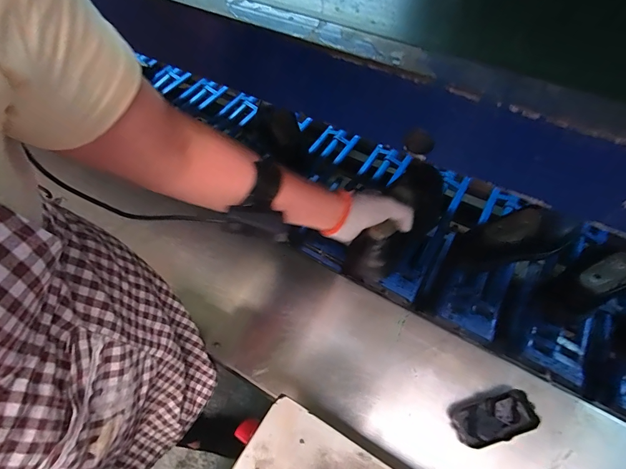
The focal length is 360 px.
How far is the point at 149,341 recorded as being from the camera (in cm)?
41.3

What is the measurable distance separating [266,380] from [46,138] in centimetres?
42.9

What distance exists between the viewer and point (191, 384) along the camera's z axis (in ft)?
1.844

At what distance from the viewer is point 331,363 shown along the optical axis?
54.9 centimetres

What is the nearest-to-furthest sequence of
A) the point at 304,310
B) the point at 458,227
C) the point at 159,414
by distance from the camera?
1. the point at 159,414
2. the point at 304,310
3. the point at 458,227

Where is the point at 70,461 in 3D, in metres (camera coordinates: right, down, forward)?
(-0.206, 0.193, 0.301)

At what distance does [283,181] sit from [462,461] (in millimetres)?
437

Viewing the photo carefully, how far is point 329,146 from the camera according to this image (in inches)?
34.25

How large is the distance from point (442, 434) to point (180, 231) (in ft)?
1.837

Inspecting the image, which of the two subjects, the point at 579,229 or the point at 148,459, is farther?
the point at 579,229

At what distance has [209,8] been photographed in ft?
1.098

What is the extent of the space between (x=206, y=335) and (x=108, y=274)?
0.808 feet

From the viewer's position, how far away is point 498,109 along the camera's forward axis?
0.254 meters

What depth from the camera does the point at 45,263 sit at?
21.1 cm

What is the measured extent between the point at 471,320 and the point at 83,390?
0.565m

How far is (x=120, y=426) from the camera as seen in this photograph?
0.373m

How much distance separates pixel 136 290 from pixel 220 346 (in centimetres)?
20.4

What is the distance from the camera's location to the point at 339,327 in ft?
1.901

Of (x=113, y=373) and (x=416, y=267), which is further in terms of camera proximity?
(x=416, y=267)

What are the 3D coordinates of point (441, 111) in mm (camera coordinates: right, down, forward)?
(101, -97, 280)

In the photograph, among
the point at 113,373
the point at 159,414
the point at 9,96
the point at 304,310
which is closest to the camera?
the point at 9,96

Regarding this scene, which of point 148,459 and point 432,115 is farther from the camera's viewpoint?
point 148,459

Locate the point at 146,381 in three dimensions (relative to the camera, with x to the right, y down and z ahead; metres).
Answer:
(-0.193, 0.172, 0.412)
